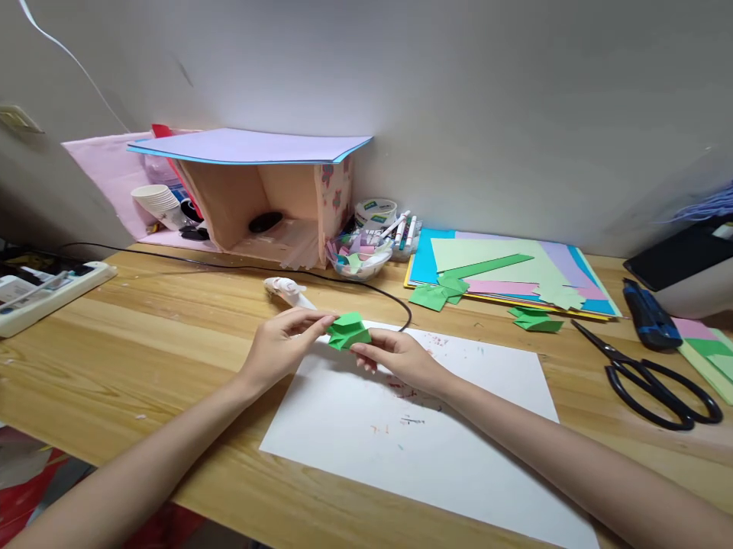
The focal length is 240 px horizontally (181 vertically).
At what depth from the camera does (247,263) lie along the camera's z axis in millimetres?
457

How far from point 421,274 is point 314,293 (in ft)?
0.631

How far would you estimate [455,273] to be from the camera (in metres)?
0.438

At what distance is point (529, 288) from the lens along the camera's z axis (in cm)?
41.9

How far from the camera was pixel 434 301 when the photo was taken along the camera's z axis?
0.401 m

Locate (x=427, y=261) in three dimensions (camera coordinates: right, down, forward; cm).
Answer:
(11.2, -3.3, 46.5)

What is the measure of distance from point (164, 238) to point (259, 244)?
0.230 meters

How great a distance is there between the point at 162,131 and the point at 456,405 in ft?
2.439

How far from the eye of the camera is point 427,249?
1.627ft

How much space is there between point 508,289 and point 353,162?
399mm

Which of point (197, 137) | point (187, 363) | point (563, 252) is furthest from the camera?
point (563, 252)

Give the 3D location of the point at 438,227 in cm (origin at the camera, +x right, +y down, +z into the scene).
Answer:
(15.5, -13.6, 53.8)

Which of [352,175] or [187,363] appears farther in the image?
[352,175]

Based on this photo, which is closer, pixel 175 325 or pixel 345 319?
pixel 345 319

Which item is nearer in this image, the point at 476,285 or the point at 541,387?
the point at 541,387

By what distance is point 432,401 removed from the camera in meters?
0.292

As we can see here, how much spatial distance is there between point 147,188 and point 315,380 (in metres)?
0.591

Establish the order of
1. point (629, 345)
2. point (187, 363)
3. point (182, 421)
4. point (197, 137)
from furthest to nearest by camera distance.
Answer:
point (629, 345) → point (197, 137) → point (187, 363) → point (182, 421)

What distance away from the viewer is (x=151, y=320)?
1.147 feet

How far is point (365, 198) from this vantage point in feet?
1.681

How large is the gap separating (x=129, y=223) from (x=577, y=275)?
88.3cm

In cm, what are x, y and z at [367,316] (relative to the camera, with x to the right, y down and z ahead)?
(0.0, 8.5, 37.8)

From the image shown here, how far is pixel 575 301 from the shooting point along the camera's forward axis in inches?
15.92
